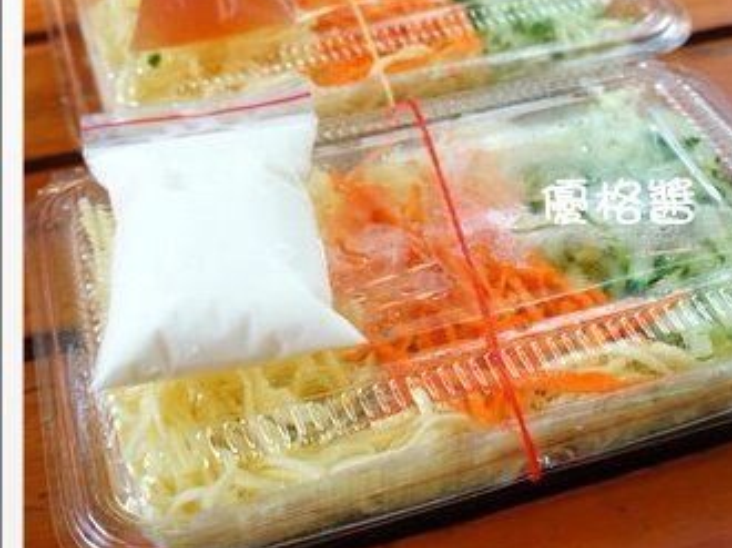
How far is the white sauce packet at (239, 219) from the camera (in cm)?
24.6
